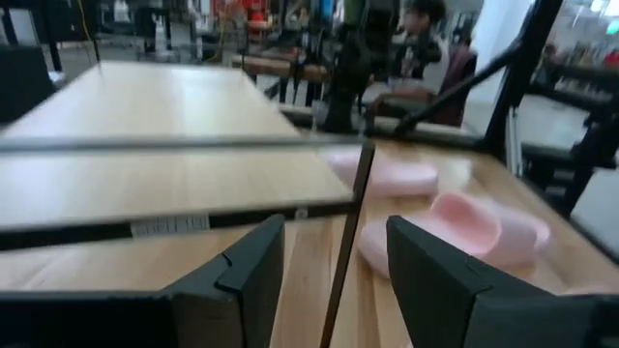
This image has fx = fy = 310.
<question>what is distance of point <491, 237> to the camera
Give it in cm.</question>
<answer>34.2 centimetres</answer>
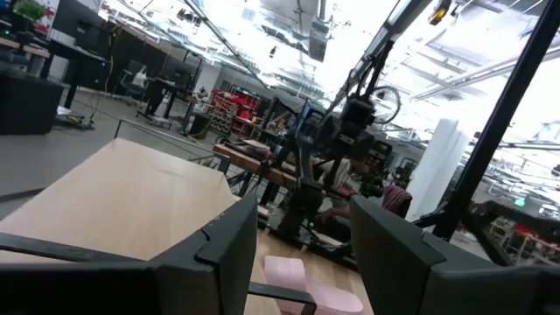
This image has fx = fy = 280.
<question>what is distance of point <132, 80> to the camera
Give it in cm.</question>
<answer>494.1 centimetres</answer>
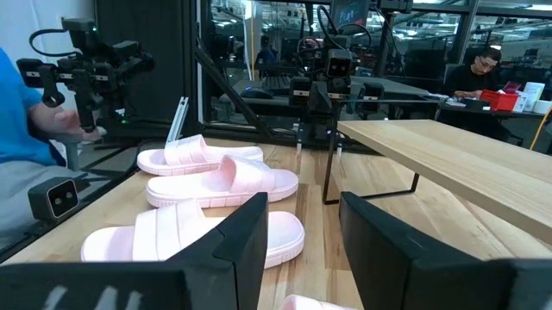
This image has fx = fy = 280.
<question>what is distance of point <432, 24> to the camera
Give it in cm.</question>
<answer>325.0 centimetres</answer>
